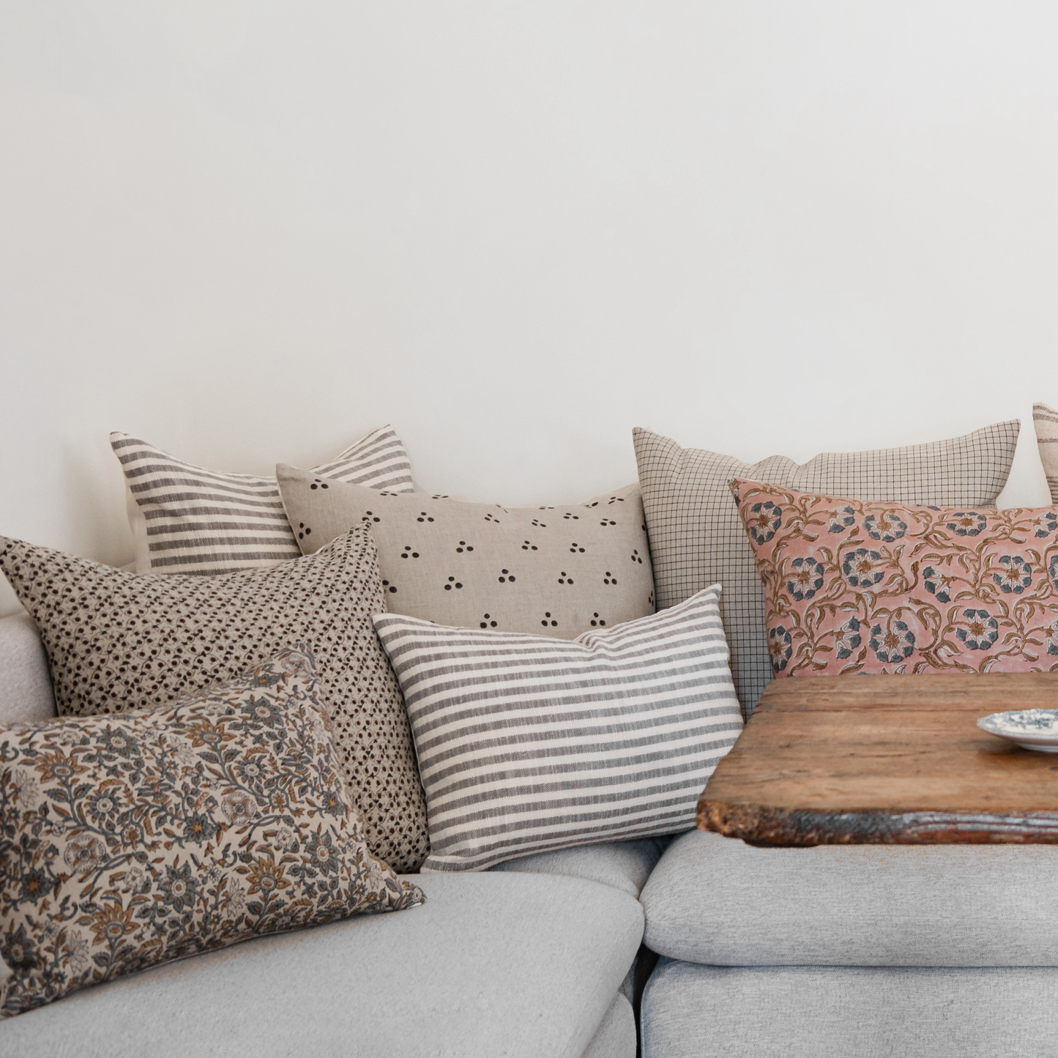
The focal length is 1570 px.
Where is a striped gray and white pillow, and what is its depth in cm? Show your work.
Pixel: (562, 731)
Opposite edges: (416, 750), (736, 703)
Apparent size = √((736 − 416)² + (750 − 703)²) = 323 px
Real size ≈ 39.0 cm
Depth = focal length × real size / apparent size = 1570 × 39.0 / 323 = 189.6 cm
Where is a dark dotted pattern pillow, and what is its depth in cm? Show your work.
Pixel: (489, 553)
Opposite edges: (289, 515), (651, 585)
Apparent size = √((651 − 289)² + (585 − 515)²) = 369 px
Real size ≈ 49.9 cm
Depth = focal length × real size / apparent size = 1570 × 49.9 / 369 = 212.3 cm
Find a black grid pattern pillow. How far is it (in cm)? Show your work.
Pixel: (722, 537)
Opposite edges: (652, 559), (1017, 441)
Apparent size = √((1017 − 652)² + (559 − 441)²) = 384 px
Real size ≈ 52.8 cm
Depth = focal length × real size / apparent size = 1570 × 52.8 / 384 = 215.9 cm
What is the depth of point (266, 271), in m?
2.531
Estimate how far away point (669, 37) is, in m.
2.376
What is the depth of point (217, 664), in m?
1.823
